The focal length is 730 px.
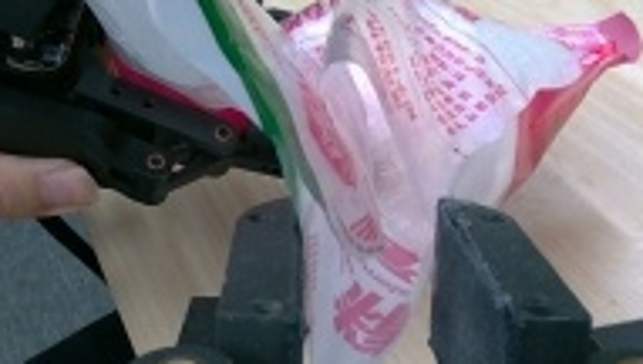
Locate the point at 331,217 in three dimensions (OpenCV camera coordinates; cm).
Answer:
(0.2, 0.7, 13.3)

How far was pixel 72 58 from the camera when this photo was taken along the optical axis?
0.209m

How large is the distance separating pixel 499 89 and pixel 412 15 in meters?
0.028

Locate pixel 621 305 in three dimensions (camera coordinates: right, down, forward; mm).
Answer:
(99, 41, 243)

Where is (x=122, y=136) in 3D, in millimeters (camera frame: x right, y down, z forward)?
(-57, -13, 209)

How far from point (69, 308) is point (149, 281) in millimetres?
863

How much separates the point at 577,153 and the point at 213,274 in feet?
0.496

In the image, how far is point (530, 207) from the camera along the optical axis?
0.276m

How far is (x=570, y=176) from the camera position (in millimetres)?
279

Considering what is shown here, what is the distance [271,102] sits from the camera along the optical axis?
4.98 inches

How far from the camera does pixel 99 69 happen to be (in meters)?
0.212

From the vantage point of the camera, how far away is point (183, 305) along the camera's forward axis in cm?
29.3

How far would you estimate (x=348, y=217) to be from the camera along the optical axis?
0.139 m

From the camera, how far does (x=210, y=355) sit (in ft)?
0.237

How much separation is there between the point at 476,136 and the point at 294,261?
9.3cm

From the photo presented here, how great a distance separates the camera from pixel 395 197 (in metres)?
0.157

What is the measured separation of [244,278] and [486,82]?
11.0cm
